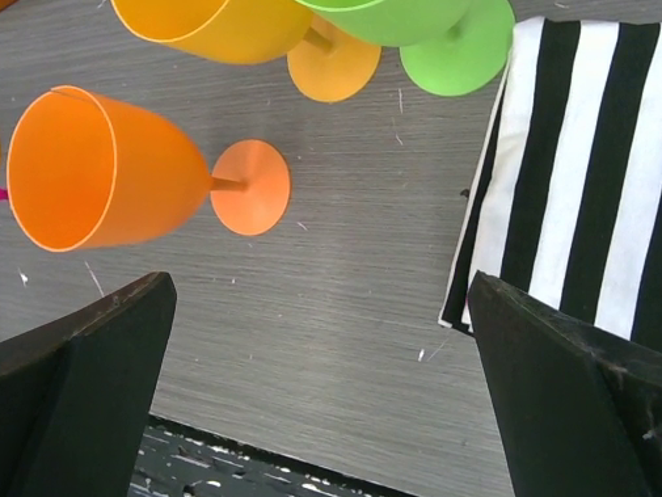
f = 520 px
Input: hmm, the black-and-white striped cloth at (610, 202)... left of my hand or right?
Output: right
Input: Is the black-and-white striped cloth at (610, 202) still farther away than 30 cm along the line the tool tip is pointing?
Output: no
